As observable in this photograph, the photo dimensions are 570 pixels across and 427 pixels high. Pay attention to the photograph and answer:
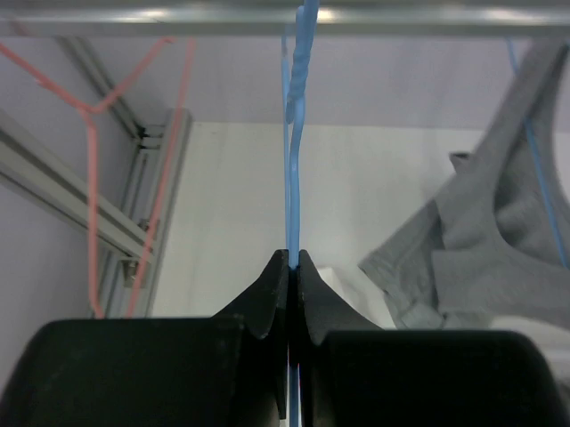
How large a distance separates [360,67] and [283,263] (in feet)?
1.777

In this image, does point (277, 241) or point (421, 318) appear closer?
point (421, 318)

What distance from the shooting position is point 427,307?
55.2 centimetres

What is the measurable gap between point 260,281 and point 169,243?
22.19 inches

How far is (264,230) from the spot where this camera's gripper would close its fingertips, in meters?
0.488

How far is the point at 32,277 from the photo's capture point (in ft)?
1.626

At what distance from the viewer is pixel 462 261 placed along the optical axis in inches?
17.69

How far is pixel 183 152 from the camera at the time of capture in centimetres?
69.3

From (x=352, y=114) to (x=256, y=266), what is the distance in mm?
353

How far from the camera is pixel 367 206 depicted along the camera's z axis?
649 millimetres

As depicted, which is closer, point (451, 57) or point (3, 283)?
point (3, 283)

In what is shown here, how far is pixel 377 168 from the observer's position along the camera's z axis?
2.237ft

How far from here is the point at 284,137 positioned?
2.287 ft

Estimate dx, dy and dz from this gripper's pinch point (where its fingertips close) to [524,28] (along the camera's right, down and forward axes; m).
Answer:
(0.109, -0.107, 0.012)

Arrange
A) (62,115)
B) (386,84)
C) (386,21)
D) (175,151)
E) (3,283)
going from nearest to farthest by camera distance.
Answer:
(386,21) → (3,283) → (62,115) → (386,84) → (175,151)

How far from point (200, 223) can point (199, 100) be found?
0.243 meters

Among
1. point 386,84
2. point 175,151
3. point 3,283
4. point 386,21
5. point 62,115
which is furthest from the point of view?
point 175,151

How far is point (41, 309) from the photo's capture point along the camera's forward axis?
1.683 feet

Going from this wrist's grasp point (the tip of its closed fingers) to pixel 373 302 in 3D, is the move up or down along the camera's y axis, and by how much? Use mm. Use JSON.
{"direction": "down", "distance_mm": 127}

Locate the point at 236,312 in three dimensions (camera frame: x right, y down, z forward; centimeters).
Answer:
(-1.3, 2.4, 8.3)

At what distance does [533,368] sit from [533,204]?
38.1 centimetres

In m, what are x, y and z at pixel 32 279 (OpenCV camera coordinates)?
(-0.371, 0.095, 0.496)

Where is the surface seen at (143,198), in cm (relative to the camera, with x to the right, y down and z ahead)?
(-28.6, -3.0, 68.1)

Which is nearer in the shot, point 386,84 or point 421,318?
point 421,318

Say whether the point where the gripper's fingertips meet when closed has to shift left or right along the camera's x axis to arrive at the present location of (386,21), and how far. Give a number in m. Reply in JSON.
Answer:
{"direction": "right", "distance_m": 0.045}

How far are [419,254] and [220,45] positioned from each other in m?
0.481

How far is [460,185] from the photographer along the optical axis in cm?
47.3
